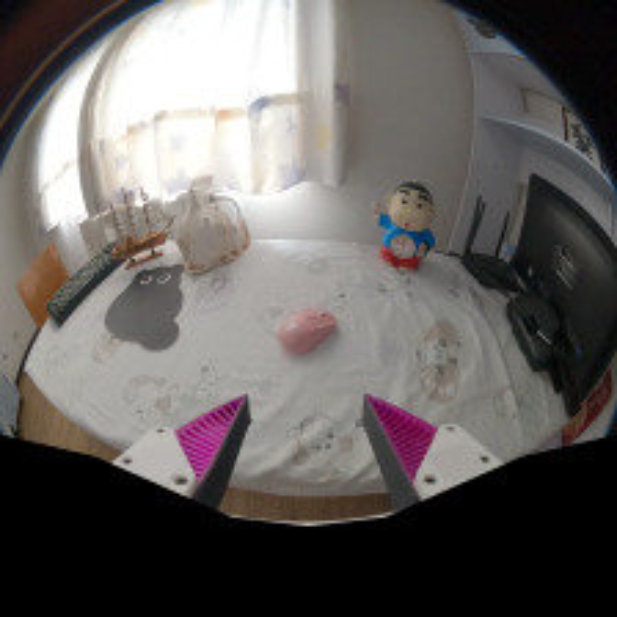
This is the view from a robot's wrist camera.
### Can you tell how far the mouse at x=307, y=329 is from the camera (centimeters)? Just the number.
39.2

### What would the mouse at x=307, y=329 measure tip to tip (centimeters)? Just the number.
9.2

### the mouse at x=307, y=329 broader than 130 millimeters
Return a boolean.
false

